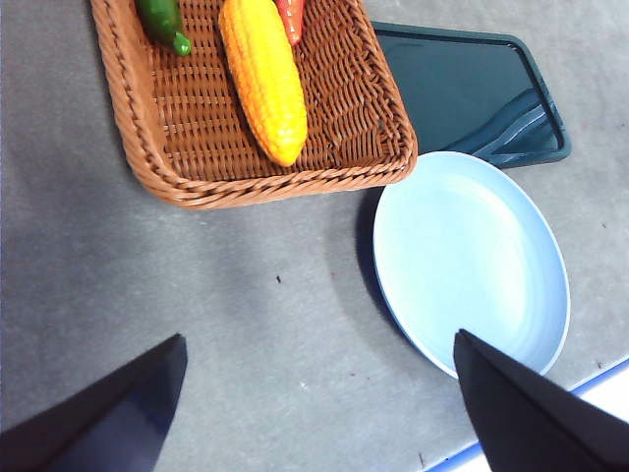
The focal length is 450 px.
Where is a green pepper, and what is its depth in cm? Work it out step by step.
Location: (162, 22)
Opposite edges: (147, 32), (182, 21)
Apparent span = √((182 − 147)² + (32 − 21)²) = 37 px
Actual span ≈ 2.6 cm
Depth = focal length × actual span ÷ apparent span = 450 × 2.6 ÷ 37 = 31.6 cm
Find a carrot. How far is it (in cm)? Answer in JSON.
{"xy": [291, 16], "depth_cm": 36.5}
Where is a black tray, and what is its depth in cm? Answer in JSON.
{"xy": [472, 89], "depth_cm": 48.5}
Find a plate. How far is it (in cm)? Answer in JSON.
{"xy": [472, 256], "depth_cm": 40.1}
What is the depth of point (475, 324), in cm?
37.4
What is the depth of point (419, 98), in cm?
44.4
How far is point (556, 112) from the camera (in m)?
0.529
